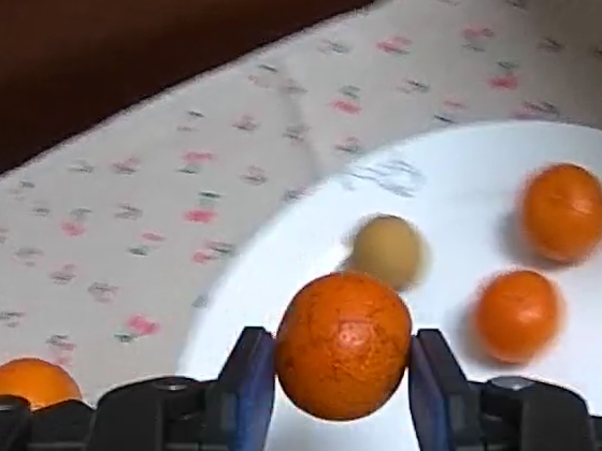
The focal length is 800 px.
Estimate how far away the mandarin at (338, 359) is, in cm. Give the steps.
Real size ≈ 2.9 cm
Edge pixels: (328, 419), (355, 271)
Size in pixels = √((355 - 328)² + (419 - 271)²) = 150 px
Depth = focal length · real size / size in pixels = 800 · 2.9 / 150 = 15.5 cm
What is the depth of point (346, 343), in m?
0.14
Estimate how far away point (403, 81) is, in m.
0.39
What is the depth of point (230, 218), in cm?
36.4
